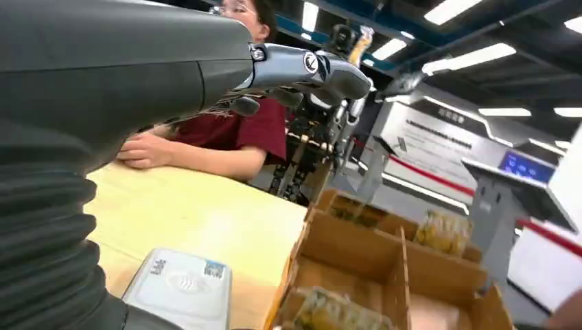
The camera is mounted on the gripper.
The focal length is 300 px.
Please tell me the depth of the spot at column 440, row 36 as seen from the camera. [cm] 361.2
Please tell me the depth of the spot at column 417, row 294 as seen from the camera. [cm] 30.9
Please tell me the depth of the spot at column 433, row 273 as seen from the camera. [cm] 30.0
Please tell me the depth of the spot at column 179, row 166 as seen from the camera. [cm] 63.5
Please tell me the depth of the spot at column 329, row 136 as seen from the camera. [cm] 221.2
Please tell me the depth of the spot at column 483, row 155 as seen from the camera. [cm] 561.6
